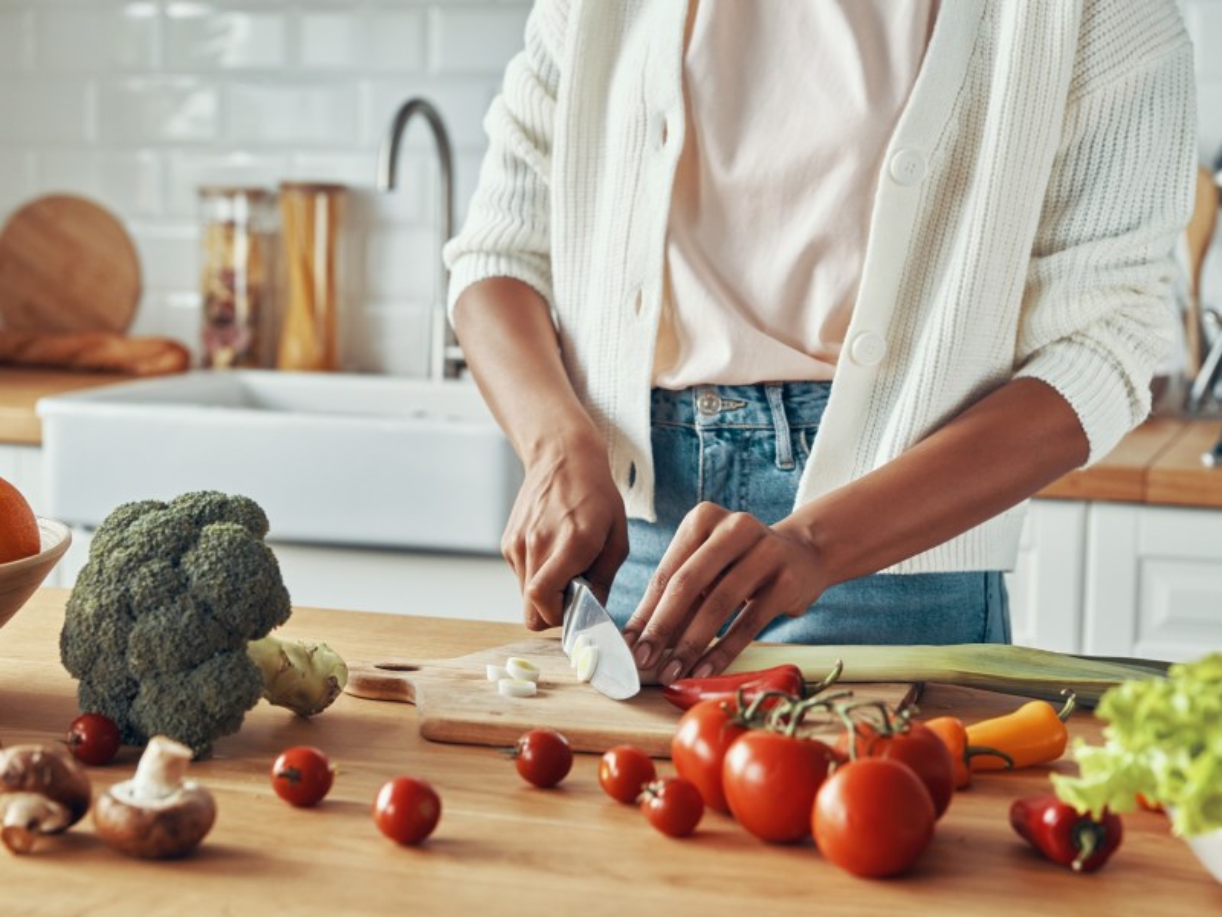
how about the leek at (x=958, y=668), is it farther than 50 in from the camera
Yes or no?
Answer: yes
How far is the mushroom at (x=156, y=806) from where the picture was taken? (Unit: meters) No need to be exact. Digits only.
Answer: 1.29
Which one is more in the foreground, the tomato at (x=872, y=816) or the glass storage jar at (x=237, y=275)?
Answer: tomato
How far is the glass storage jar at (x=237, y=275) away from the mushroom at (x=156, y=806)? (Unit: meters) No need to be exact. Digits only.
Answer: 2.10
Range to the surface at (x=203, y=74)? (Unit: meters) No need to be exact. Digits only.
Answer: 3.39
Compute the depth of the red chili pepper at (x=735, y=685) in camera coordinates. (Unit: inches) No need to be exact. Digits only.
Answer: 61
